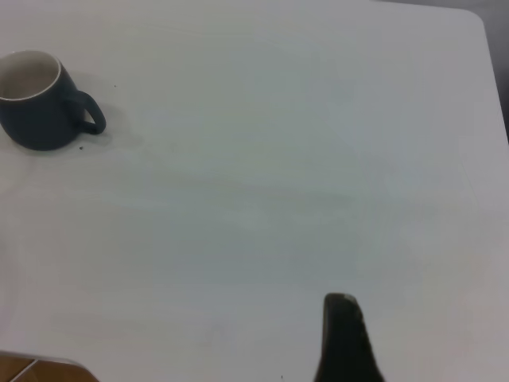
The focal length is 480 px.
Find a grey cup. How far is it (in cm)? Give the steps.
Location: (36, 111)
Edges: (27, 50), (62, 146)
Apparent size = sqrt((62 - 27)^2 + (146 - 50)^2) = 102 px
Actual size ≈ 10.8 cm
Distance = focal length * actual size / apparent size = 480 * 10.8 / 102 = 50.8 cm
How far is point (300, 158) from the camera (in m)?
0.554
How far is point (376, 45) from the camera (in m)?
0.648
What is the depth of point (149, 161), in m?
0.551
